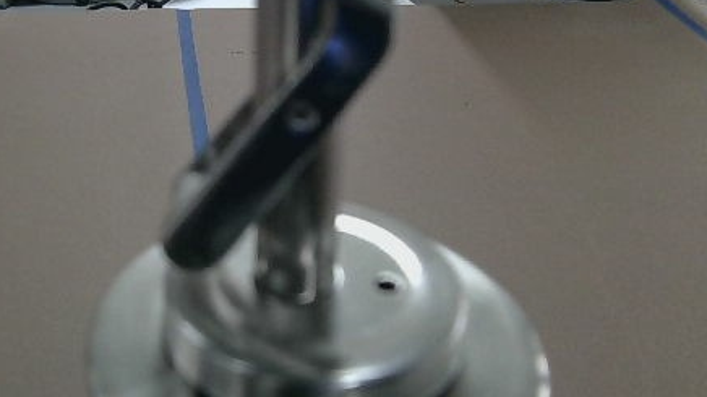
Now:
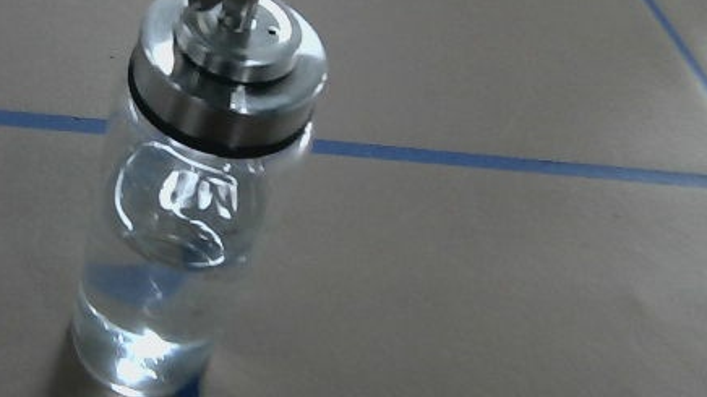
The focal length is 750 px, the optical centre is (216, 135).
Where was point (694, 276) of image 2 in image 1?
out of view
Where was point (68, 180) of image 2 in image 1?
out of view
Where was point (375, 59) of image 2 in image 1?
[517, 293]
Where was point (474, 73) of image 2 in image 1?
[661, 287]
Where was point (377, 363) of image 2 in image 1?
out of view
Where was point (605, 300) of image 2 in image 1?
out of view
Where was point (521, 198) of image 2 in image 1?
out of view
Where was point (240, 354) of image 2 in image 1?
out of view
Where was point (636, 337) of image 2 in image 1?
out of view
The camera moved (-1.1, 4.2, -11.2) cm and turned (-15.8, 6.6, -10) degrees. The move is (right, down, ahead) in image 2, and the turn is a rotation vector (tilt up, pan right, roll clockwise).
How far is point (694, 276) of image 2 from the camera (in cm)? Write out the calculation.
Match in image 1: out of view, so can't triangulate
Estimated depth: about 41.9 cm
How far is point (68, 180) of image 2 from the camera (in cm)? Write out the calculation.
Match in image 1: out of view, so can't triangulate
Estimated depth: about 35.8 cm
